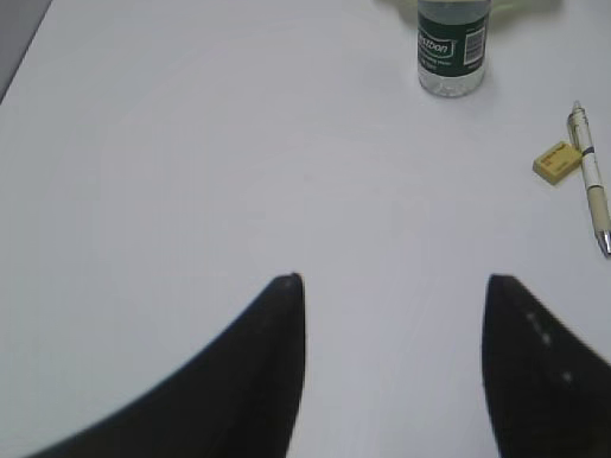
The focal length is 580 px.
Prompt: Which way should the camera pan to bring the eraser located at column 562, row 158 to the middle of the frame: left or right?
Response: right

Prompt: If you swept your gaze across the photo from one side edge to the other, which edge, left or right, should you start from to reach the eraser as late as possible?
Response: left

